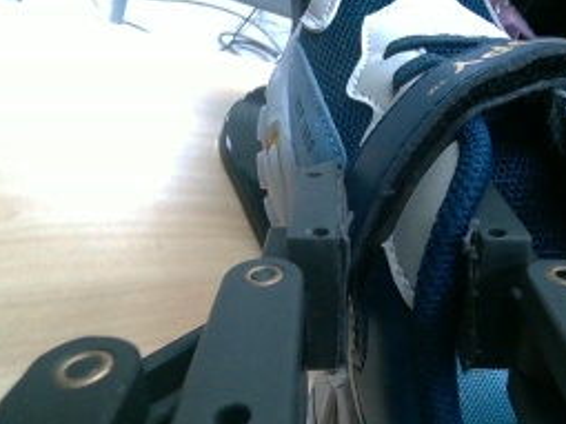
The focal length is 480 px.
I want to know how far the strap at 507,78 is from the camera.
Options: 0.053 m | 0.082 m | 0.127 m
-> 0.082 m
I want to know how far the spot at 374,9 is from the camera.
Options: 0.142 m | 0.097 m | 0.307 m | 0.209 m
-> 0.142 m
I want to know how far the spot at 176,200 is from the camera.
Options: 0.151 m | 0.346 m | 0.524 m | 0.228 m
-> 0.346 m
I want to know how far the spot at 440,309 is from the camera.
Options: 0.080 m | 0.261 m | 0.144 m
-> 0.080 m
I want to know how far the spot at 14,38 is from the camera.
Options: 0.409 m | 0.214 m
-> 0.409 m
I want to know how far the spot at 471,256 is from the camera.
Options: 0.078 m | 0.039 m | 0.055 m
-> 0.078 m
